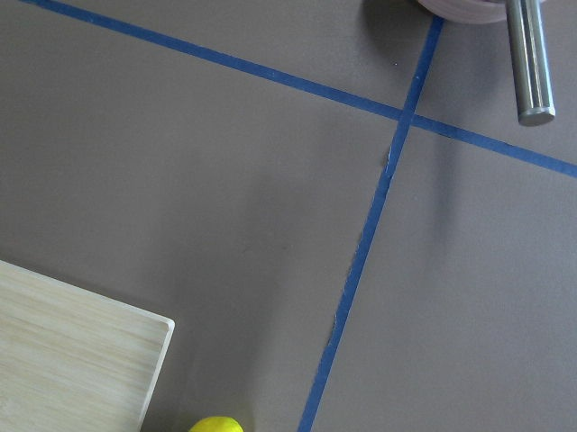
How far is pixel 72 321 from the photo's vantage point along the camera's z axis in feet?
1.14

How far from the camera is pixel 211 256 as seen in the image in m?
0.36

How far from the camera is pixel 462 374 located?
0.35 metres

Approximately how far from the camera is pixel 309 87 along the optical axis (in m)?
0.37

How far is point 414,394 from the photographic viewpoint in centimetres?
34.7

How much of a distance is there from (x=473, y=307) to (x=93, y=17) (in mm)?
423

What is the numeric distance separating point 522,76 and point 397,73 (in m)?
0.13

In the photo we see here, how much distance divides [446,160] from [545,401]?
21.8cm

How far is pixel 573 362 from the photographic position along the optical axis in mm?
347

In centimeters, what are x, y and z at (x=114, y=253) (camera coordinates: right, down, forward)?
(-15.1, 3.4, 36.0)

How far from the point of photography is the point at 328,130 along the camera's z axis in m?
0.36

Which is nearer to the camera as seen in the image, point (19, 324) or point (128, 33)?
point (19, 324)

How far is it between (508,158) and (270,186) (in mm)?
208

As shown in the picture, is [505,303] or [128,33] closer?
[505,303]

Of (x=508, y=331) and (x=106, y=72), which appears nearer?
(x=508, y=331)

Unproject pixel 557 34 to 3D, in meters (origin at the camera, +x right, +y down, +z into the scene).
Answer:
(0.238, -0.160, 0.366)

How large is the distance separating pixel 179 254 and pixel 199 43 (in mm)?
189

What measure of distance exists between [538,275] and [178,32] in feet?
1.24

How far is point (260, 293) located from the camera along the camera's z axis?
13.98 inches

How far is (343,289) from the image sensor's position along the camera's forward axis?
13.94 inches

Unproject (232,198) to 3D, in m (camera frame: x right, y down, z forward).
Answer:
(-0.049, -0.014, 0.362)
